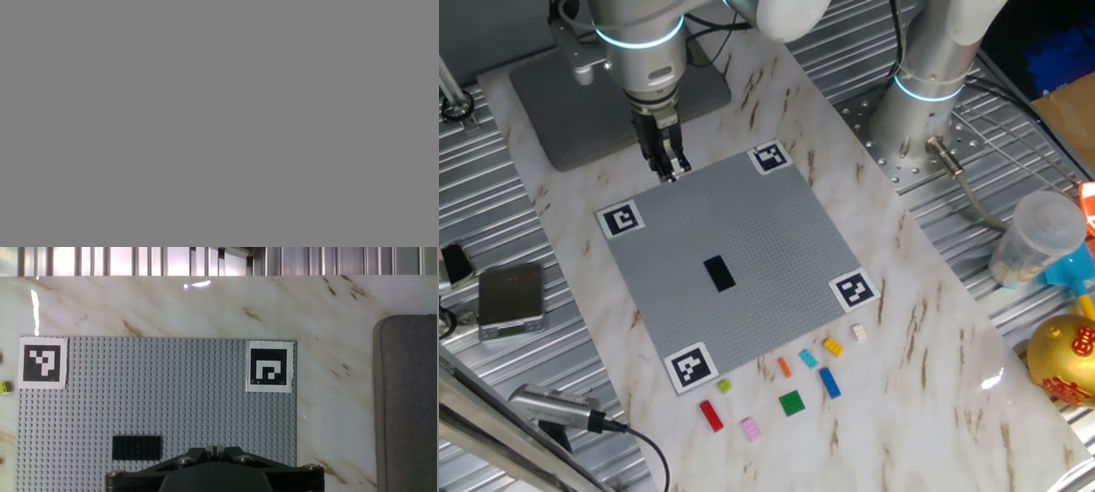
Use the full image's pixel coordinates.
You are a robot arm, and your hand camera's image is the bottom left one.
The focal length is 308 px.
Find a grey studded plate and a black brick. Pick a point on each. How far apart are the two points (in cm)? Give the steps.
Grey studded plate: at (170, 404), depth: about 42.4 cm
Black brick: at (137, 447), depth: about 41.8 cm
Offset in the image plane: about 7.3 cm
Depth offset = 42.4 - 41.8 = 0.6 cm
Distance = sqrt(offset in the image plane^2 + depth offset^2) = sqrt(7.3^2 + 0.6^2) = 7.3 cm
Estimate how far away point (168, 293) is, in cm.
43.0
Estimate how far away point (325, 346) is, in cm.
42.7
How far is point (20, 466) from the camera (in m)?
0.420
